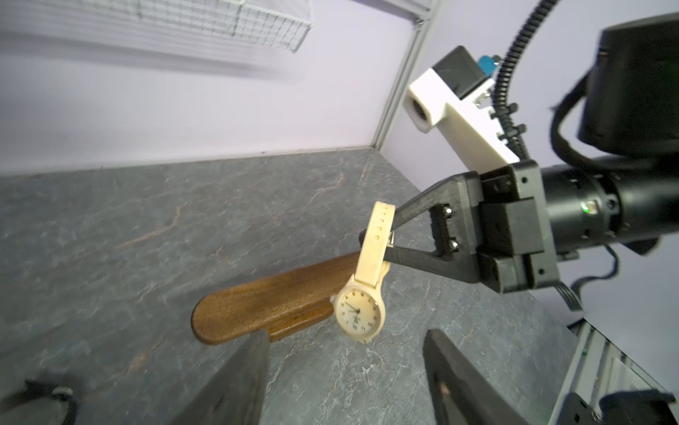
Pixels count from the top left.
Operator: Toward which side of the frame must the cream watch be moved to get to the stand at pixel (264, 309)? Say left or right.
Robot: left
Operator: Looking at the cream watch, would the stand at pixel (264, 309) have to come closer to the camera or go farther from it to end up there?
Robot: closer
